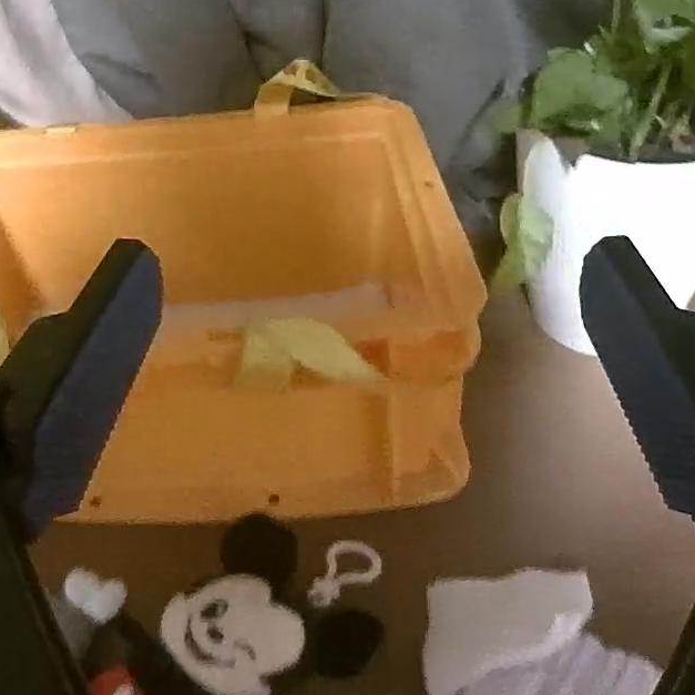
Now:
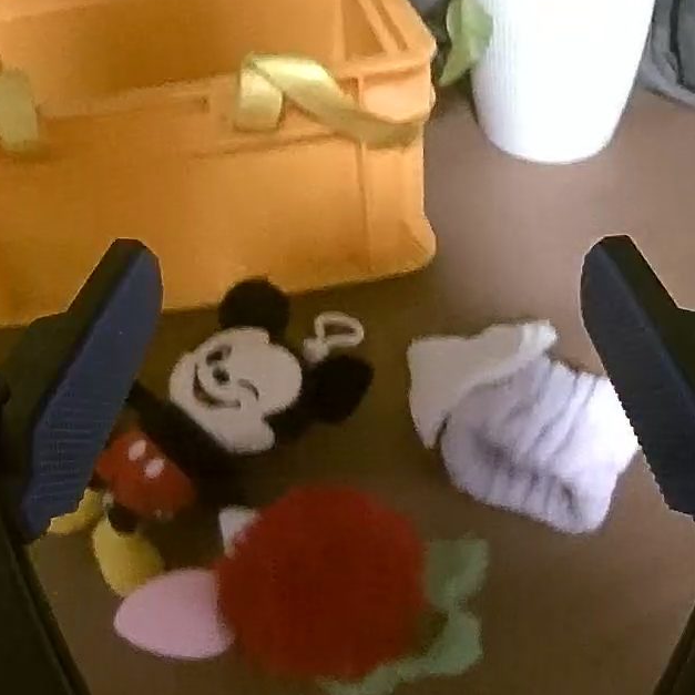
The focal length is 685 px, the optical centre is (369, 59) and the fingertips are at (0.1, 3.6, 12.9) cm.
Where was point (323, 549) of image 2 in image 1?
out of view
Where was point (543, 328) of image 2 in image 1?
[579, 597]
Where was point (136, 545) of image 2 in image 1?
out of view
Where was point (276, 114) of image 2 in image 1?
[286, 380]
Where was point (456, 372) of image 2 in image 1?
[475, 646]
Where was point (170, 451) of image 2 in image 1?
out of view
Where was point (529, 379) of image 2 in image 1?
[556, 664]
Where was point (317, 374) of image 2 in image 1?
[322, 627]
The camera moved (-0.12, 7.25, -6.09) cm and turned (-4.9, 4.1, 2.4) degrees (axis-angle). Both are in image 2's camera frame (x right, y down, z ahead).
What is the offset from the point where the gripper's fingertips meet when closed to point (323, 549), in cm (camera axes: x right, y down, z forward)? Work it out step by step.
In image 1: out of view, so can't triangulate
Depth by eye: about 18.5 cm
Right of the camera: about -1.6 cm
Down from the camera: about 16.3 cm
Offset = (right, down, depth) - fingertips = (-1.6, 16.3, 18.5) - (0.1, 3.6, 12.9) = (-1.7, 12.7, 5.6) cm
Between the fingers? no
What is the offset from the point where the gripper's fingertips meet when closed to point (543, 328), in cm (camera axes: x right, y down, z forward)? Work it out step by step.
In image 1: (579, 597)
Lens distortion: too large to triangulate
Depth by eye: about 26.3 cm
Right of the camera: about 7.2 cm
Down from the camera: about 11.2 cm
Offset = (right, down, depth) - fingertips = (7.2, 11.2, 26.3) - (0.1, 3.6, 12.9) = (7.1, 7.6, 13.4) cm
Between the fingers? no
